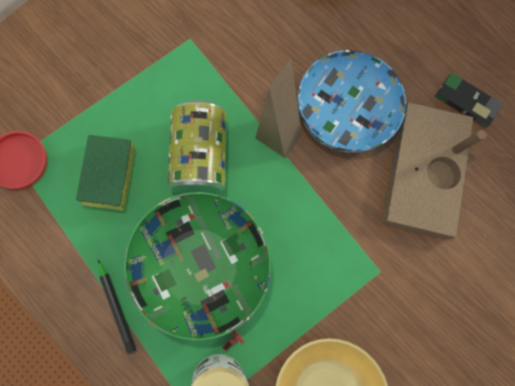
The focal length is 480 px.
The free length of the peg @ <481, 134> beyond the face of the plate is 2.5 inches.
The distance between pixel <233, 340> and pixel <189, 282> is 3.6 inches.
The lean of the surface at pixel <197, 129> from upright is 89 deg.
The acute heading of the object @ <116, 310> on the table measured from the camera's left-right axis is 66 deg.
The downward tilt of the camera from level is 77 deg.
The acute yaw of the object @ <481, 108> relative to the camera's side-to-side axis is 34 deg.
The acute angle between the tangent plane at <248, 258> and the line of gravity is 43 deg.
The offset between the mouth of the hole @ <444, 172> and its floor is 0.8 inches.
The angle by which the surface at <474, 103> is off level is 0 deg.
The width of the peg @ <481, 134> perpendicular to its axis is 0.5 inches.
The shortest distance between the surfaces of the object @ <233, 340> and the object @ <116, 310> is 4.3 inches.
